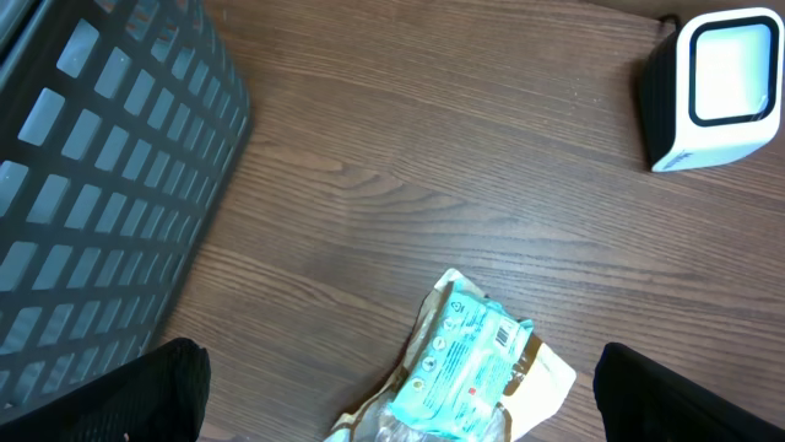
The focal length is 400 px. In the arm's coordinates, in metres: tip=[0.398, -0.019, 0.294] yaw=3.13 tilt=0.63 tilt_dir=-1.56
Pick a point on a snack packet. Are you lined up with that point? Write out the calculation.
Snack packet: at (481, 381)
Spot straight below the gripper: (397, 310)
Offset right in the picture ≈ 0.072 m
Offset up in the picture ≈ -0.056 m
Picture right, in the arm's axes = (cos(yaw), sin(yaw)) = (cos(3.13), sin(3.13)) = (-1.000, 0.012)
Picture up, in the arm's axes = (-sin(yaw), cos(yaw)) = (-0.012, -1.000)
Move = offset right × picture right + offset up × picture up = 0.072 × (-1.000, 0.012) + (-0.056) × (-0.012, -1.000) = (-0.071, 0.057) m
Target = tip + move = (0.398, -0.019) + (-0.071, 0.057) = (0.327, 0.038) m
Length of the move = √((-0.071)² + 0.057²) = 0.091 m
Lined up (within 0.02 m)? 0.091 ≥ 0.02, so no
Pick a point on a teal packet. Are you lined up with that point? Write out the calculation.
Teal packet: at (448, 398)
Spot straight below the gripper: (397, 310)
Offset right in the picture ≈ 0.044 m
Offset up in the picture ≈ -0.069 m
Picture right, in the arm's axes = (cos(yaw), sin(yaw)) = (cos(3.13), sin(3.13)) = (-1.000, 0.012)
Picture up, in the arm's axes = (-sin(yaw), cos(yaw)) = (-0.012, -1.000)
Move = offset right × picture right + offset up × picture up = 0.044 × (-1.000, 0.012) + (-0.069) × (-0.012, -1.000) = (-0.043, 0.070) m
Target = tip + move = (0.398, -0.019) + (-0.043, 0.070) = (0.355, 0.051) m
Length of the move = √((-0.043)² + 0.070²) = 0.082 m
Lined up (within 0.02 m)? 0.082 ≥ 0.02, so no
